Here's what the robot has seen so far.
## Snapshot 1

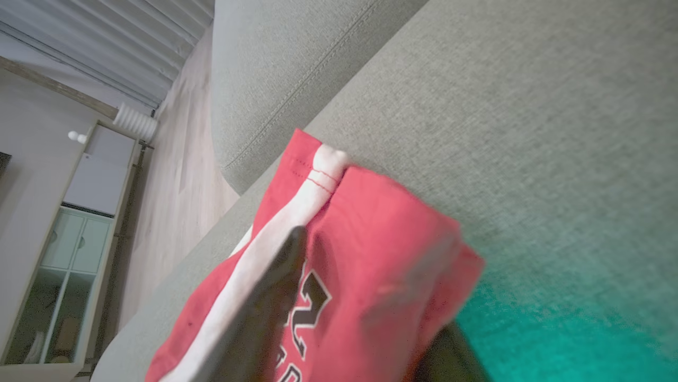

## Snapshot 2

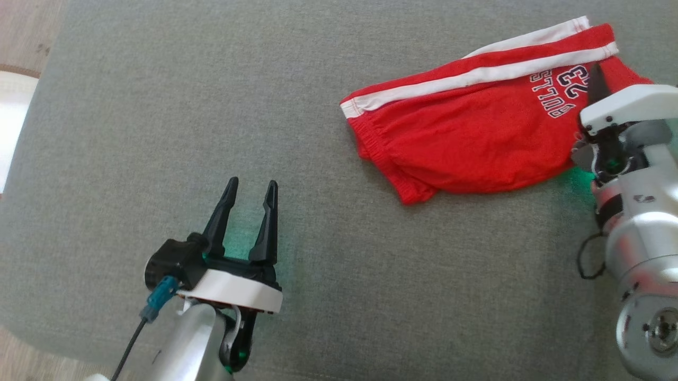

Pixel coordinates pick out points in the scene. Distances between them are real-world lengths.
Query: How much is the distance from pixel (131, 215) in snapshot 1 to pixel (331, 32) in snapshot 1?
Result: It's about 272.9 cm.
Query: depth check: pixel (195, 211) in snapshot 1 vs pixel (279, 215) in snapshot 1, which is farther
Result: The more distant is pixel (195, 211) in snapshot 1.
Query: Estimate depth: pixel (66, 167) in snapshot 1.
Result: 206.7 cm from the camera.
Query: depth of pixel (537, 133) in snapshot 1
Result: Close to 8.1 cm.
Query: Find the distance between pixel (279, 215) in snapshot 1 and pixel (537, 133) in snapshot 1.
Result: Around 10.0 cm.
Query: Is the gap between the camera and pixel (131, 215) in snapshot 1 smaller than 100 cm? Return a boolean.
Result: False
